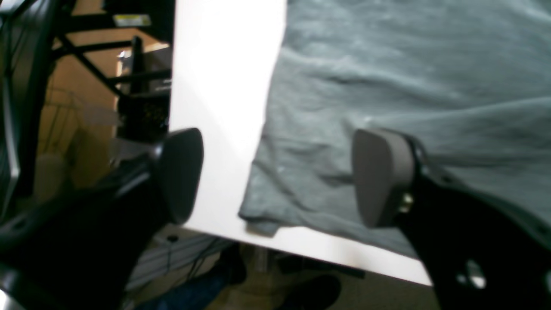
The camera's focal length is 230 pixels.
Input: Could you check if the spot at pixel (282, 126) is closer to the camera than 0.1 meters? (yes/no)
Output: no
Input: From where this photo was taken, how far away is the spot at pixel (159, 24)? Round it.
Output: approximately 0.52 meters
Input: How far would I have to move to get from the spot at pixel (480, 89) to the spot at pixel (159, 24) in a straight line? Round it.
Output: approximately 0.60 meters
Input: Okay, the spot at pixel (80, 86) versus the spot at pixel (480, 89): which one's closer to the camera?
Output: the spot at pixel (480, 89)
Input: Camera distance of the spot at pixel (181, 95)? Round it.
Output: approximately 0.30 meters
